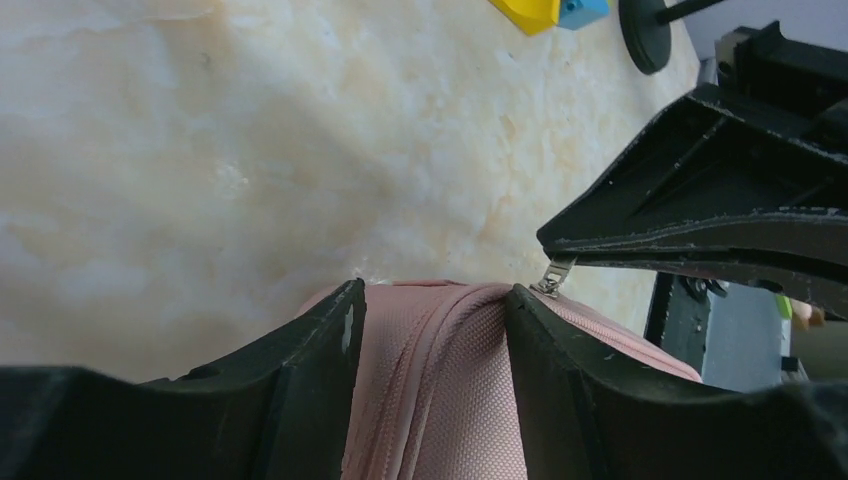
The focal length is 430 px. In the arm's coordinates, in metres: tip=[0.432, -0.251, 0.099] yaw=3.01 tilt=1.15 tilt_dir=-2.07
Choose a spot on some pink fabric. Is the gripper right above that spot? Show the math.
Pink fabric: pixel (434, 414)
Spot straight below the gripper: (431, 296)
Offset right in the picture ~ -0.007 m
Offset up in the picture ~ -0.036 m
Picture right, in the arm's axes = (cos(yaw), sin(yaw)) = (cos(3.01), sin(3.01)) = (-0.991, 0.131)
Picture up, in the arm's axes = (-sin(yaw), cos(yaw)) = (-0.131, -0.991)
Move = offset right * picture right + offset up * picture up = -0.007 * (-0.991, 0.131) + (-0.036) * (-0.131, -0.991) = (0.012, 0.035) m
New position = tip + move = (0.432, -0.251) + (0.012, 0.035) = (0.444, -0.216) m
Distance to move = sqrt(0.012**2 + 0.035**2) = 0.037 m
Lined up (within 0.02 m)? 0.037 >= 0.02, so no
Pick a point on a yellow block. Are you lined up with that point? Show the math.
Yellow block: pixel (531, 19)
Spot straight below the gripper: (431, 296)
Offset right in the picture ~ 0.151 m
Offset up in the picture ~ 0.213 m
Picture right, in the arm's axes = (cos(yaw), sin(yaw)) = (cos(3.01), sin(3.01)) = (-0.991, 0.131)
Picture up, in the arm's axes = (-sin(yaw), cos(yaw)) = (-0.131, -0.991)
Move = offset right * picture right + offset up * picture up = 0.151 * (-0.991, 0.131) + 0.213 * (-0.131, -0.991) = (-0.178, -0.191) m
New position = tip + move = (0.432, -0.251) + (-0.178, -0.191) = (0.254, -0.442) m
Distance to move = sqrt((-0.178)**2 + (-0.191)**2) = 0.261 m
Lined up (within 0.02 m)? 0.261 >= 0.02, so no
